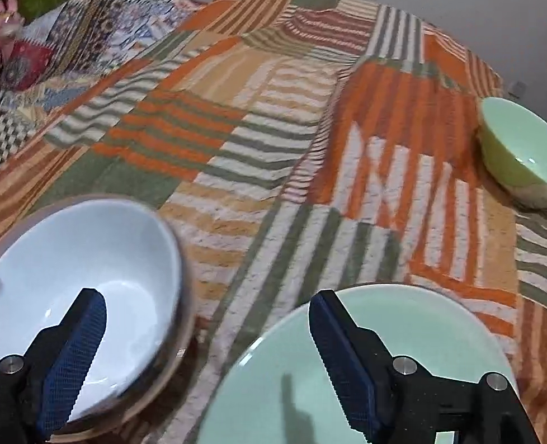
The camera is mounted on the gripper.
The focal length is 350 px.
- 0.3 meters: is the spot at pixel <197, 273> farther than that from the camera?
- Nope.
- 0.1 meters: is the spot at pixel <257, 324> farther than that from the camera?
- Yep.
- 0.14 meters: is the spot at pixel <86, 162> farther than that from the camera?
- Yep.
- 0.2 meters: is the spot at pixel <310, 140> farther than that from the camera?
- Yep.
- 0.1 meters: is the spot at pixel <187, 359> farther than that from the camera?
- Yep.
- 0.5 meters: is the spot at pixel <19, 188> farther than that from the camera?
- Nope.
